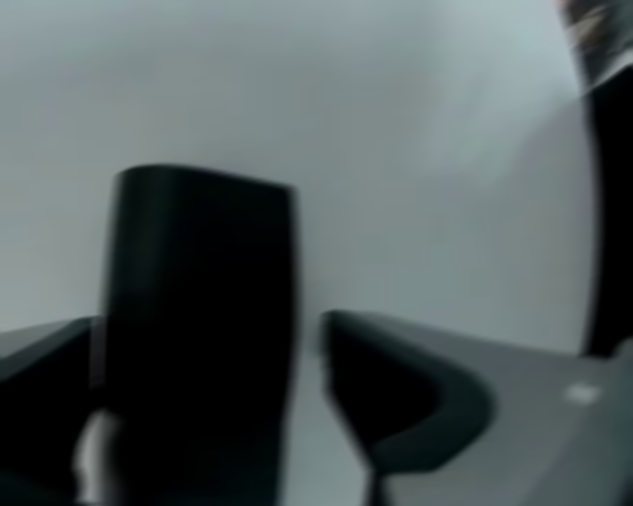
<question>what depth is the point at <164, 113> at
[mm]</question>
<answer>91mm</answer>
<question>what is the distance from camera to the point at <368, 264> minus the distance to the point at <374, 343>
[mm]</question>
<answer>28mm</answer>
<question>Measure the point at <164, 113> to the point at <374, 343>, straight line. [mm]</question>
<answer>103mm</answer>
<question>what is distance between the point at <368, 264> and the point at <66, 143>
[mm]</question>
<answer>120mm</answer>
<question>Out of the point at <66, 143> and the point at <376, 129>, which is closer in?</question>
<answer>The point at <66, 143></answer>
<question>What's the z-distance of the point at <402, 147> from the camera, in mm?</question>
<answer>128mm</answer>
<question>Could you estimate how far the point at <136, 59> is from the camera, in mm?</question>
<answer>86mm</answer>
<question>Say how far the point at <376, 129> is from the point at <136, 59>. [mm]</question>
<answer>104mm</answer>
